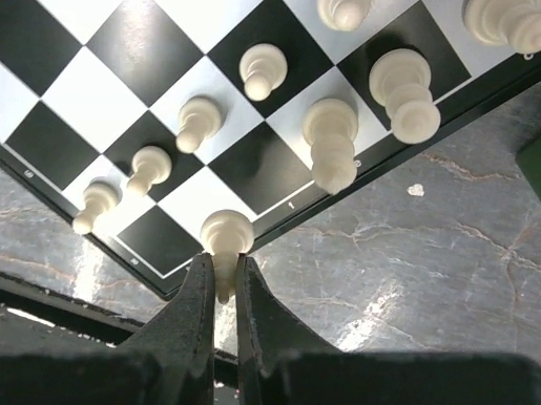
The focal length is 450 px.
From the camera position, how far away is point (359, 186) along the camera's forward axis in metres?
0.183

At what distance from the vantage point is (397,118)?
0.125m

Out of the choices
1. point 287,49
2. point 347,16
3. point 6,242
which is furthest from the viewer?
point 6,242

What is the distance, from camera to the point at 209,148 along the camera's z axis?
178mm

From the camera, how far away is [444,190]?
199mm

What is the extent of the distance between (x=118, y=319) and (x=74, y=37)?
0.177 metres

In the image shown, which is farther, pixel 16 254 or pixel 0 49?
pixel 16 254

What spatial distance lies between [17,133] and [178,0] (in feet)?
0.300

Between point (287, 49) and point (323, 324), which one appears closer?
point (287, 49)

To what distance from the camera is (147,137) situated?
178mm

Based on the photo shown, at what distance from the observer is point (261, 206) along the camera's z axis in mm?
192

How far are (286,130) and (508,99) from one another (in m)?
0.075

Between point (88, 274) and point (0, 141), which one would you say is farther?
point (88, 274)

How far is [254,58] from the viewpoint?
0.150m

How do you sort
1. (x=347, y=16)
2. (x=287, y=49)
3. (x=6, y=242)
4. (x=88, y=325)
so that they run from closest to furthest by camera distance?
(x=347, y=16) → (x=287, y=49) → (x=6, y=242) → (x=88, y=325)

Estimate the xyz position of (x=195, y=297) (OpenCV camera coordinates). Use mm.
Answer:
(-17, 22, 103)

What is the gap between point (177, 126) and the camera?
0.571 feet

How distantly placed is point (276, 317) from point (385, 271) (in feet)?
0.479

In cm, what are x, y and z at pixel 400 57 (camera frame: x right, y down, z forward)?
(4.1, -4.6, 14.7)

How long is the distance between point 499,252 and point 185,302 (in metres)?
0.168

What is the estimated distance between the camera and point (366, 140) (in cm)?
17.0

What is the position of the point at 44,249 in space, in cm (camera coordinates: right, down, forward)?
(-12.6, 2.6, 24.2)

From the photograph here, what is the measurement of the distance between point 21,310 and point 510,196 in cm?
27.8
